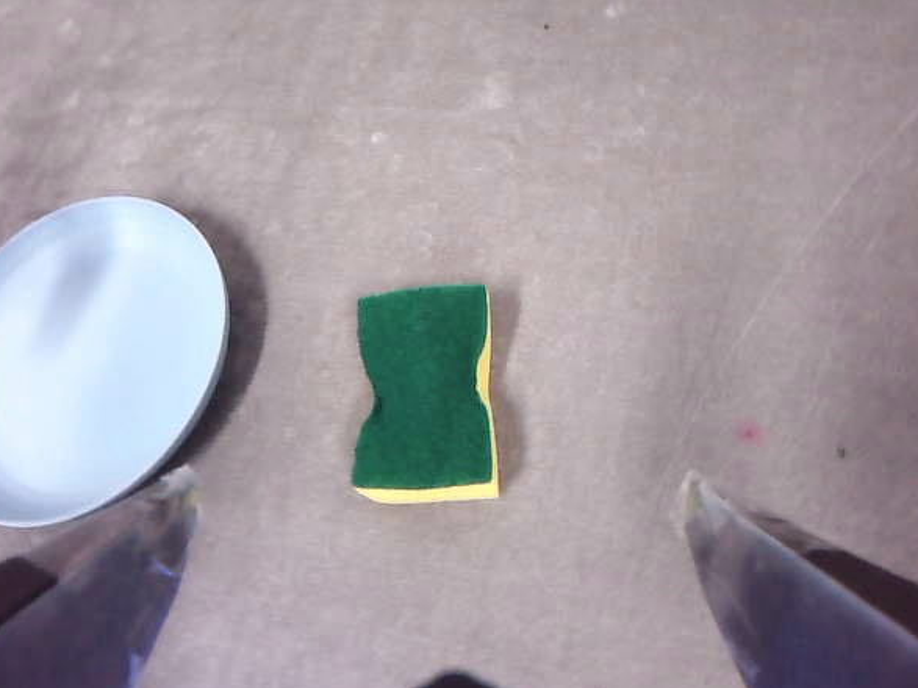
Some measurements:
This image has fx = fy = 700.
Question: teleop check: sideways distance from claw to the plate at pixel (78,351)? A rough figure will do. Say it as you would aloud.
Answer: nine inches left

Question: Looking down the gripper's axis, how far ahead of the tips is the sponge? A rough figure will do. Say it as you would aloud.
Answer: seven inches

Question: What is the remaining forward travel for the fingers to reach the plate? A rough figure will do. Say it as you would aloud.
Answer: eleven inches

